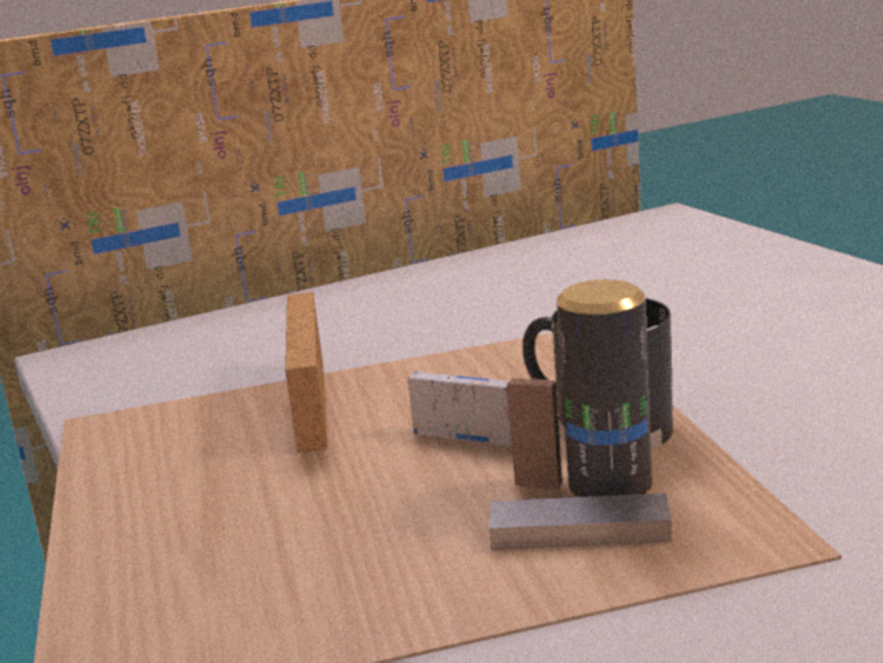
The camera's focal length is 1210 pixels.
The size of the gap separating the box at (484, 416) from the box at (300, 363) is 62 mm.
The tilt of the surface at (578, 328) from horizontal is 90°.
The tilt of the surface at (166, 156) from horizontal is 90°.
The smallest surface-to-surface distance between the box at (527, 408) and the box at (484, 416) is 45 mm.
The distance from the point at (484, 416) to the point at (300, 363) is 135 mm.
